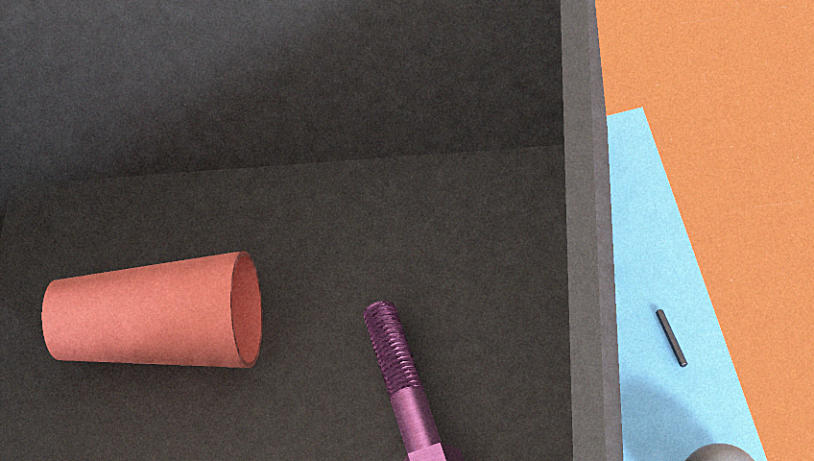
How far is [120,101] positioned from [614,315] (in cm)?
32.3

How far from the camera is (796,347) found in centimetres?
152.5

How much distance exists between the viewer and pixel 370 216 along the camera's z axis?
2.988 feet

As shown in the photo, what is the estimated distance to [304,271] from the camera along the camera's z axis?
897mm

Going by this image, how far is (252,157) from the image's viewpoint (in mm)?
938

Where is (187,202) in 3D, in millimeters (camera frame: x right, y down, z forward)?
(-139, -18, 941)

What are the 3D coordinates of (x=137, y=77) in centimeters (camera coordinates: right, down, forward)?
(-15.8, -9.0, 87.5)

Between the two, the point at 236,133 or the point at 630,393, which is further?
the point at 236,133

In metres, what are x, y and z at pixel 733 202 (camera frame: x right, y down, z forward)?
(0.359, -0.031, 1.633)

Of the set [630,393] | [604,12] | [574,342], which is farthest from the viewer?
[604,12]

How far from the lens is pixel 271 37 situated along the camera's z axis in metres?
0.841

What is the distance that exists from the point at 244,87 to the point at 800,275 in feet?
2.850

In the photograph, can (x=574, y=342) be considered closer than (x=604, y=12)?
Yes

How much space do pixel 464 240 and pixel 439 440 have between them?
141 mm

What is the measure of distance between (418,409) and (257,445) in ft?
0.324

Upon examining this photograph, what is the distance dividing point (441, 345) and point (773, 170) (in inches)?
35.15

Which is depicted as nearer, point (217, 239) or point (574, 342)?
point (574, 342)

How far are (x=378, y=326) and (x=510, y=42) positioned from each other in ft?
0.577

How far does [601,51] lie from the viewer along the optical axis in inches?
70.11

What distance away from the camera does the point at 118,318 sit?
833 mm

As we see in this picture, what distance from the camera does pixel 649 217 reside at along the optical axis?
0.880 meters

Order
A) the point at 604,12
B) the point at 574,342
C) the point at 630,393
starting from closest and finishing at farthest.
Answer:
1. the point at 574,342
2. the point at 630,393
3. the point at 604,12

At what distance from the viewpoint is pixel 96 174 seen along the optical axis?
3.150 feet
